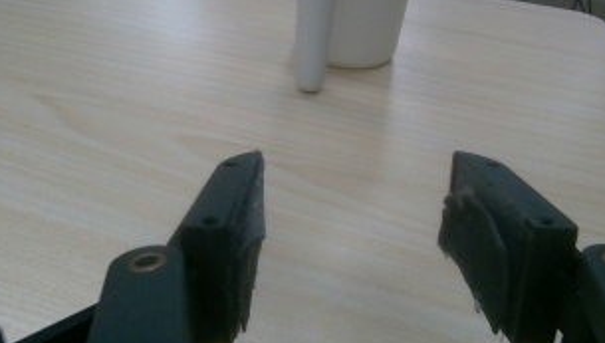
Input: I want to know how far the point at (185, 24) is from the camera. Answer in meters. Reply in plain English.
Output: The point at (185, 24) sits 0.317 meters from the camera.
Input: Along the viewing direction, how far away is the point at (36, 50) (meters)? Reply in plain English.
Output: The point at (36, 50) is at a depth of 0.269 meters.
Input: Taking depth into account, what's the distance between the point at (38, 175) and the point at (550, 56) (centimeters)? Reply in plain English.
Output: The estimated distance from the point at (550, 56) to the point at (38, 175) is 34.7 centimeters.
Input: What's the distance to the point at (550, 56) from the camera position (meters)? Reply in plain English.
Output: The range from the camera to the point at (550, 56) is 0.324 meters.
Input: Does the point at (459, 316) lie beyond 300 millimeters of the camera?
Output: No.
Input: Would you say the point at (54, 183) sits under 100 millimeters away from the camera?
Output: No.
